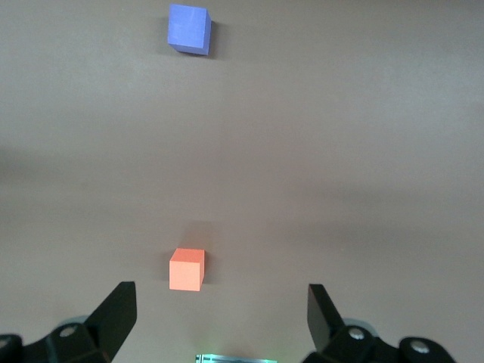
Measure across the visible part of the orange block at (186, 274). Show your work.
Physical size ≈ 8.5 cm
Edges: (185, 290), (188, 248)
Size in pixels = √((188 - 185)² + (290 - 248)²) = 42 px
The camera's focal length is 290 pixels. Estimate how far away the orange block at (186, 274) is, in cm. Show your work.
Depth = focal length · physical size / size in pixels = 290 · 8.5 / 42 = 58.7 cm
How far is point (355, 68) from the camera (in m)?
0.541
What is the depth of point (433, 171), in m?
0.584
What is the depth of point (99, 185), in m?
0.600
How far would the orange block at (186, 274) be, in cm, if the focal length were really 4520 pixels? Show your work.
Depth = focal length · physical size / size in pixels = 4520 · 8.5 / 42 = 914.8 cm
